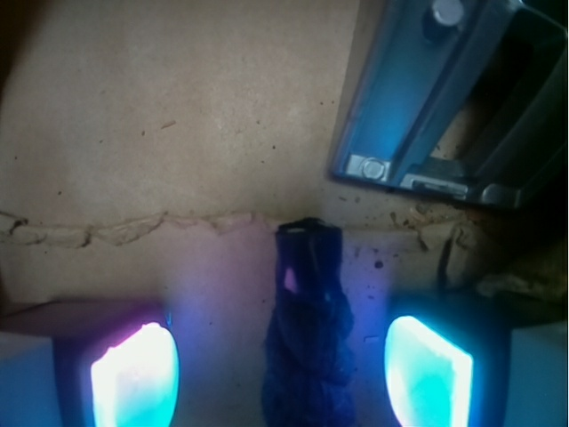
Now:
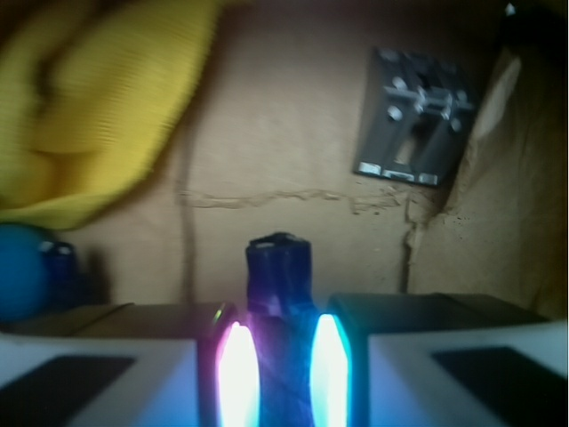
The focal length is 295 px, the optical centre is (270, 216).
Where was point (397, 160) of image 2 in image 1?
[435, 151]
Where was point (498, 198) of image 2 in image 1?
out of view
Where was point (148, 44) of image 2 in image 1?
out of view
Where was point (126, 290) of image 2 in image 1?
out of view
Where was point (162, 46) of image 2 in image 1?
out of view
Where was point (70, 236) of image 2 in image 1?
out of view
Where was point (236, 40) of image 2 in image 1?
out of view
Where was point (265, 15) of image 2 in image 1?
out of view
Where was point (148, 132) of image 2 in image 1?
out of view
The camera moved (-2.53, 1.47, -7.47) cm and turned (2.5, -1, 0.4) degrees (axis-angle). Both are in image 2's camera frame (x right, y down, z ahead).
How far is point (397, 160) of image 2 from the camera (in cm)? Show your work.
Match in image 1: (435, 151)
Lens distortion: small
With the camera's turn undone = (435, 151) rotated by (-2.5, 1, -0.4) degrees = (440, 163)
Parallax in x = 440 - 397 = 43 px
Pixels from centre = 440 - 270 = 170 px
Depth = (focal length * move right - pixels from centre * move ahead) / parallax = (295 * (-2.53) - 170 * (-7.47)) / 43 = (-746.35 - (-1269.9)) / 43 = 523.55 / 43 = 12.2 cm
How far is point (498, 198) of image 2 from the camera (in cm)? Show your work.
Match in image 1: out of view, so can't triangulate
Estimated depth ~ 12.6 cm
